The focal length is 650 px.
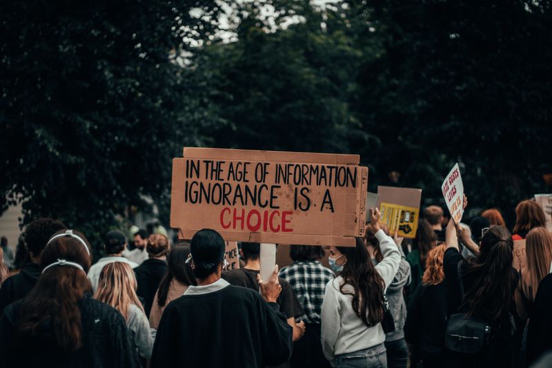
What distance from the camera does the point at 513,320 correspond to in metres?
5.03

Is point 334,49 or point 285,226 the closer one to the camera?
point 285,226

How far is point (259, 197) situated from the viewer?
4684 millimetres

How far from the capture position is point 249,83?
75.7 ft

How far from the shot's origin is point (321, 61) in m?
24.3

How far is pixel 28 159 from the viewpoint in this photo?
12.1m

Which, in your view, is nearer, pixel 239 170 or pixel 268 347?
pixel 268 347

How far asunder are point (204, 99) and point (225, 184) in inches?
417

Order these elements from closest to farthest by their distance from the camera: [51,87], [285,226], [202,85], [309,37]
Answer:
[285,226], [51,87], [202,85], [309,37]

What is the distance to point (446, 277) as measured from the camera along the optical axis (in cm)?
514

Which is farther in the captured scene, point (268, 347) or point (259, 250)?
point (259, 250)

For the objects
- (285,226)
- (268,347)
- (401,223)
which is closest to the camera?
(268,347)

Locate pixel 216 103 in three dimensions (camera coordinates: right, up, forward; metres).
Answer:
(-2.10, 2.82, 22.72)

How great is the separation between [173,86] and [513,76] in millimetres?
8211

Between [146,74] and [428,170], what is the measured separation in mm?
12185

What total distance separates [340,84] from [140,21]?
1329cm

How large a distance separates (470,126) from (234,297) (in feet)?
45.9

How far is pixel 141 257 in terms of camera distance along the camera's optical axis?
1220 cm

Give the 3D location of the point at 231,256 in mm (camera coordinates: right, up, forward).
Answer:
(-462, -753, 6703)

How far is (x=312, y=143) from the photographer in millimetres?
23547

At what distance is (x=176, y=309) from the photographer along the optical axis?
11.6 ft

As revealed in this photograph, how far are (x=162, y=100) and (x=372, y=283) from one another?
374 inches

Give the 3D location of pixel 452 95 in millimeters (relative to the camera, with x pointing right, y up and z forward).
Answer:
(4521, 2265, 16547)
